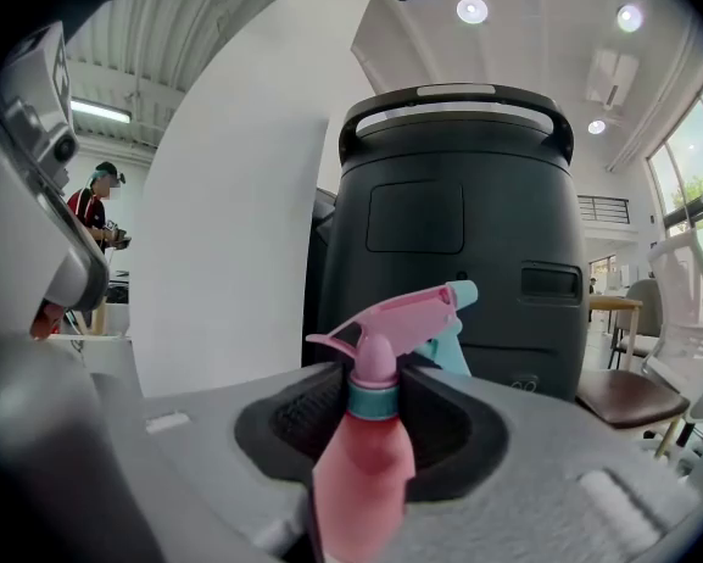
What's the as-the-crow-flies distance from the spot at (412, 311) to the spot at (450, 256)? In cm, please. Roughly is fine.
19
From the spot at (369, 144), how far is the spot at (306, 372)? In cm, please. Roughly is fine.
40
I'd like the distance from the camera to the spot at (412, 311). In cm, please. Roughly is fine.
10
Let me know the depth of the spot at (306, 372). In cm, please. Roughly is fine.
10
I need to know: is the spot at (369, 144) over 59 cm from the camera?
no
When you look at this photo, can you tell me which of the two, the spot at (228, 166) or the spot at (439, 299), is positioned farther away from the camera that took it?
spot at (228, 166)
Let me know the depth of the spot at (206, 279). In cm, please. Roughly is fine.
20
